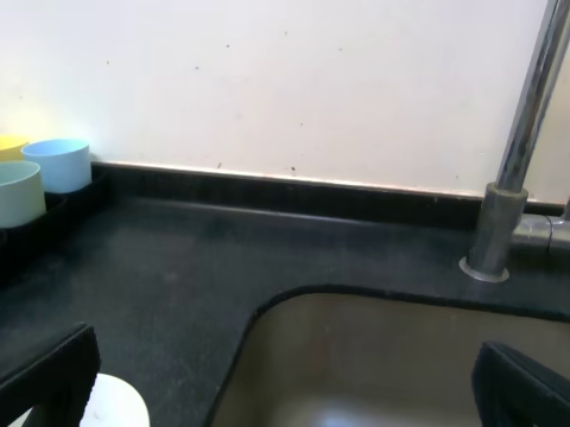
(1) lateral offset of the green cup at <0, 190> from the gripper fingers? A rough figure will do. Spell it out.
Solution: Twenty-nine centimetres left.
(2) Could you work out how far sideways the hand must move to line up with the tap? A rough figure will do. Spell it out.
Solution: Twenty-two centimetres right.
(3) Along the gripper's pointing direction, would the green cup at <0, 190> lie beyond a 21 centimetres advance? Yes or no?
Solution: Yes.
